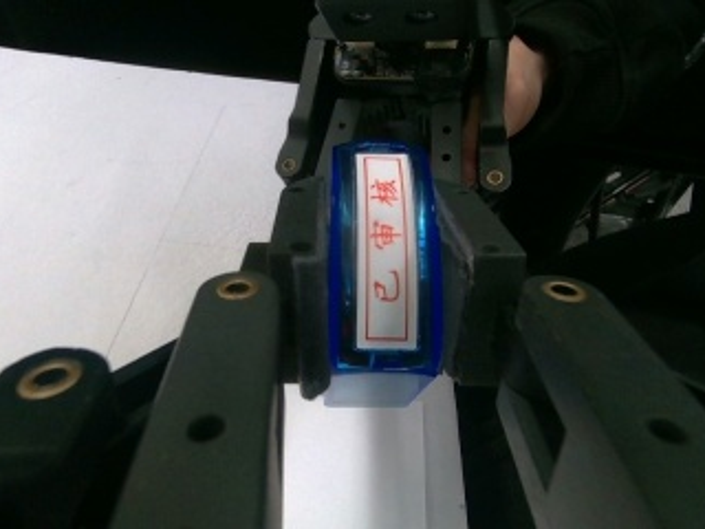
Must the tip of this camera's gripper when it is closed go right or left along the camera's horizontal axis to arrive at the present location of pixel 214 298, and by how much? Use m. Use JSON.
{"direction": "left", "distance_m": 0.024}

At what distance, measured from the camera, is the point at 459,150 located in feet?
0.53

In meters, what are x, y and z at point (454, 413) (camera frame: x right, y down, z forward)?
(0.057, 0.083, 0.269)

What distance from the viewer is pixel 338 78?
0.17 m

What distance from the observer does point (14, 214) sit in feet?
1.09

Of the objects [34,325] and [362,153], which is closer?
[362,153]

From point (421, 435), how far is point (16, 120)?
1.389 ft

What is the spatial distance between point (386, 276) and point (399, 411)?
18.4 centimetres

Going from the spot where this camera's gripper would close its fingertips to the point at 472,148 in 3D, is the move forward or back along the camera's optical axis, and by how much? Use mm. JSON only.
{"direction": "forward", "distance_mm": 59}

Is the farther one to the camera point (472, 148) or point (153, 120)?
point (153, 120)

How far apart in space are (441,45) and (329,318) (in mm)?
111

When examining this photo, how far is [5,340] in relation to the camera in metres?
0.27

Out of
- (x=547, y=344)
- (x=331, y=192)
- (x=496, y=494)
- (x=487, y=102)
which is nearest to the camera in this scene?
(x=547, y=344)

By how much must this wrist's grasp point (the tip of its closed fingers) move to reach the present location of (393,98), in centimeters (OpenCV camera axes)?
(1.2, -5.5, 6.4)

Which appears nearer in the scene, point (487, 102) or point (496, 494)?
point (487, 102)

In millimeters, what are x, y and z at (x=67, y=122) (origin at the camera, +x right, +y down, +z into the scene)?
(-251, -125, 412)

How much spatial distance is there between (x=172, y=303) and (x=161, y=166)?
5.62 inches

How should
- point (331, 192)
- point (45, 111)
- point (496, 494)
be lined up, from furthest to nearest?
point (45, 111)
point (496, 494)
point (331, 192)

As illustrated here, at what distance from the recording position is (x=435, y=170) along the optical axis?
0.522 feet

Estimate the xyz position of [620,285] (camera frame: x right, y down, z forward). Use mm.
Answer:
(206, 16, 372)

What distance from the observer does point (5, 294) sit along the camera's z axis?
0.944 ft

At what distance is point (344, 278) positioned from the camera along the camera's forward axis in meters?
0.10

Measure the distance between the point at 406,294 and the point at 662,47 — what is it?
258 mm

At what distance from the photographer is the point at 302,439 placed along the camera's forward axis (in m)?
0.25

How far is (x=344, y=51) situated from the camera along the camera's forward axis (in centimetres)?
16.9

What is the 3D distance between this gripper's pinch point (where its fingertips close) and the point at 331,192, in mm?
14

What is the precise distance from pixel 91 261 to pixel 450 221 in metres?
0.29
